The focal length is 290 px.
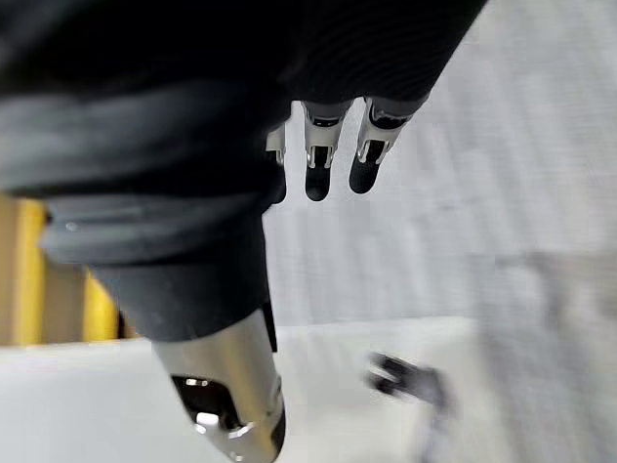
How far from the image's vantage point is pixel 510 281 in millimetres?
496

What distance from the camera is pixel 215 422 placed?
0.070 m

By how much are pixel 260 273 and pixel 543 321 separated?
0.557 meters

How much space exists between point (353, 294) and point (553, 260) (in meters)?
0.387

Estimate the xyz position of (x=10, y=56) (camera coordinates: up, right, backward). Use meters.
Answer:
(0.023, -0.039, -0.037)

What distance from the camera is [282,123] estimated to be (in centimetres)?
6.6

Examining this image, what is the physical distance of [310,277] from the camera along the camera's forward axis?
0.830 metres

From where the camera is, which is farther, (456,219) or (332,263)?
(332,263)

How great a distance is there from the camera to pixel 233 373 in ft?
0.229

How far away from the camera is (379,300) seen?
0.669m

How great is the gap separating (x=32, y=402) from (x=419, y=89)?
10.15 inches

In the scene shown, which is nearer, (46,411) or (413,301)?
(46,411)

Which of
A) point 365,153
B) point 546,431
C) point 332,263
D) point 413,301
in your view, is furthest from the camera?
point 332,263

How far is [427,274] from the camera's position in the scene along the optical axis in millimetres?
591

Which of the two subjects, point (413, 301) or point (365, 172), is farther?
point (413, 301)

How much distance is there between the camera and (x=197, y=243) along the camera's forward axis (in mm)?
57

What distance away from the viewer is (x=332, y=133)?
134 mm

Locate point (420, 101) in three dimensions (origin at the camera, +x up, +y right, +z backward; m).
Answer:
(0.036, 0.031, -0.086)

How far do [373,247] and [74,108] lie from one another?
26.59 inches

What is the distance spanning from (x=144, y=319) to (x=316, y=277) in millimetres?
762

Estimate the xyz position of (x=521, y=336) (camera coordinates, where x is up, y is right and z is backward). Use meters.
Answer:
(-0.169, 0.342, -0.479)

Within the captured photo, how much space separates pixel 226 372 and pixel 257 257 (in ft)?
0.094

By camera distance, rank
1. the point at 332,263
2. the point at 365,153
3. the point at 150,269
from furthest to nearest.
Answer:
the point at 332,263 → the point at 365,153 → the point at 150,269
